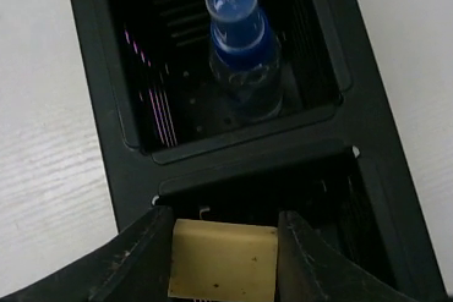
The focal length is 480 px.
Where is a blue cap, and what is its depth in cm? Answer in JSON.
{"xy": [239, 28], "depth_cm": 16.0}
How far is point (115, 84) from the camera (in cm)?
17.8
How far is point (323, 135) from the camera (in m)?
0.17
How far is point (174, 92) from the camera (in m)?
0.29
